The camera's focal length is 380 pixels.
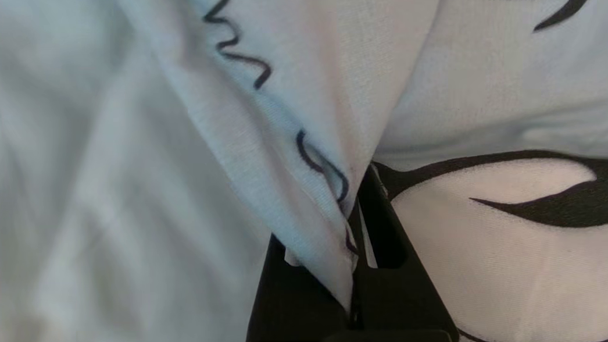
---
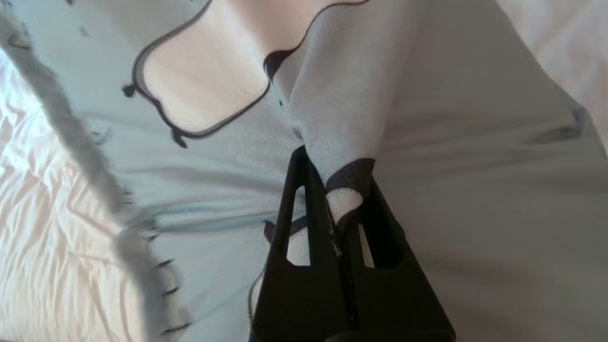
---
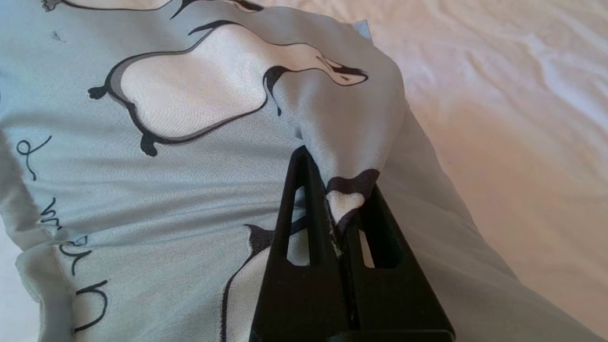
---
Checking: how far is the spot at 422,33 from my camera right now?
71.2 centimetres
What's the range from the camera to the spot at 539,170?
51.3 centimetres
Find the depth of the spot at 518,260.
43.0 centimetres
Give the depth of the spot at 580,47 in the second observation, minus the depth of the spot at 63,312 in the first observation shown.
28.9 centimetres
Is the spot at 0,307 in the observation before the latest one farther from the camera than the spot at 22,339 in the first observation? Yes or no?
yes
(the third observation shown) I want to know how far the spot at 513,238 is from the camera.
44.8 centimetres
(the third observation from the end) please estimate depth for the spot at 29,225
13.6 centimetres
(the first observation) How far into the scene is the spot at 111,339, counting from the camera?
14.4 centimetres
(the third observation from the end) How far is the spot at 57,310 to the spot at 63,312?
0.2 centimetres
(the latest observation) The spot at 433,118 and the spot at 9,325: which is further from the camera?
the spot at 433,118
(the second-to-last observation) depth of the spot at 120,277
57.9 centimetres
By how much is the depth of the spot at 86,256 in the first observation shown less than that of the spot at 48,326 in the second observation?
48.8 centimetres
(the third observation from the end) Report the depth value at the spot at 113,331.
14.5 centimetres
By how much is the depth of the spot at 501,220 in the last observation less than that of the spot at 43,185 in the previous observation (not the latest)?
23.8 centimetres
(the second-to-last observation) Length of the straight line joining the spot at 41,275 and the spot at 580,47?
86.6 centimetres
